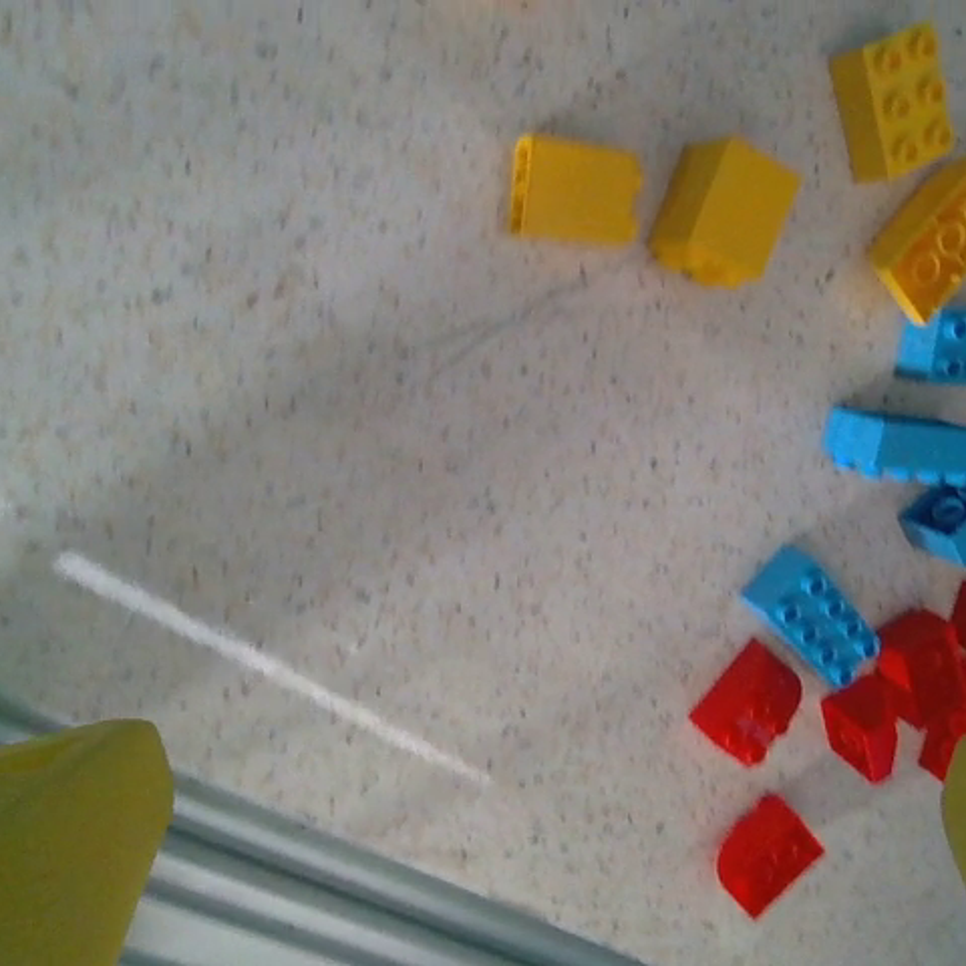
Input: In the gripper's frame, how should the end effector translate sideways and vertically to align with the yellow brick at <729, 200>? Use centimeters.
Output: right by 5.7 centimeters; up by 3.8 centimeters
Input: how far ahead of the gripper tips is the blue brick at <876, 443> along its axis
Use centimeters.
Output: 21.7 centimeters
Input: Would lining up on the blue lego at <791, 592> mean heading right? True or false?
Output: true
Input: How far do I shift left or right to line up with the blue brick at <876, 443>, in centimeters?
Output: right by 12.6 centimeters
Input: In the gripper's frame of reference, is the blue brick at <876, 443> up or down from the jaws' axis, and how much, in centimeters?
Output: down by 5.4 centimeters
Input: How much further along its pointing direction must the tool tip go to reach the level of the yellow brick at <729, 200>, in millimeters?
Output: 207 millimeters
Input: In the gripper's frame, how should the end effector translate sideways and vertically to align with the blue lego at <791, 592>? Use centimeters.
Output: right by 9.9 centimeters; down by 11.7 centimeters
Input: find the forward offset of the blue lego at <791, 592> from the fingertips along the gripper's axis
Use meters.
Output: 0.205 meters
